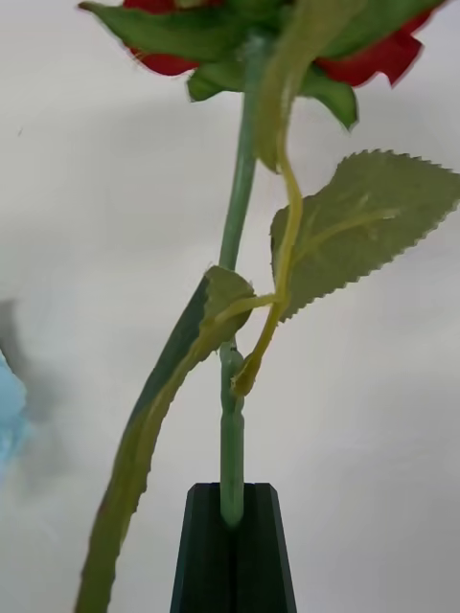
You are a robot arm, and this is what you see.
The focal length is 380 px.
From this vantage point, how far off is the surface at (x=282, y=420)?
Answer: 0.197 m
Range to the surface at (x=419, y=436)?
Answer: 0.190 m
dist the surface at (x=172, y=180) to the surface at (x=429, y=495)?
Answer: 0.210 m
